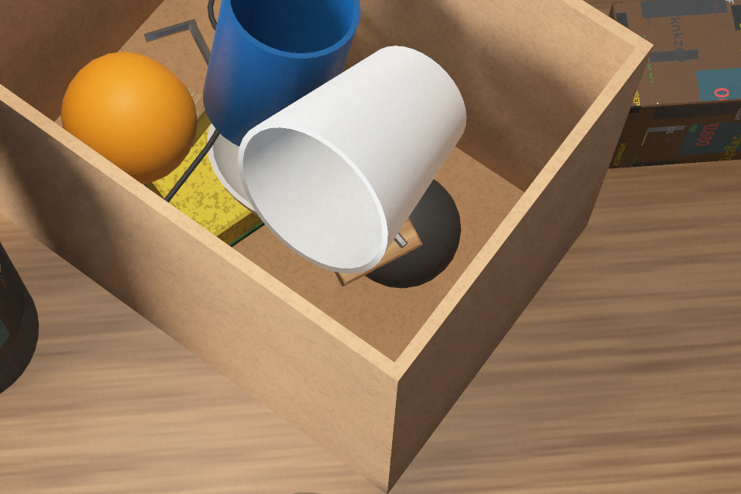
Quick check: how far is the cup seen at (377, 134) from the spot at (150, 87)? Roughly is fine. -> 170 millimetres.
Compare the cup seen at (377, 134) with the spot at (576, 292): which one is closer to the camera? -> The cup seen at (377, 134).
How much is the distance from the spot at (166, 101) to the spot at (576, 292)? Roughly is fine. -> 264 millimetres.
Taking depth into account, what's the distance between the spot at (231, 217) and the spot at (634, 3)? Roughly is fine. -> 257 millimetres.
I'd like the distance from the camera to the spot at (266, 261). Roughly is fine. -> 914 millimetres.
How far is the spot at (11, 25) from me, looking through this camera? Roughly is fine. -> 832 millimetres.
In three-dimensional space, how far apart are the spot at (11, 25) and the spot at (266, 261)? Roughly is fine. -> 198 millimetres.
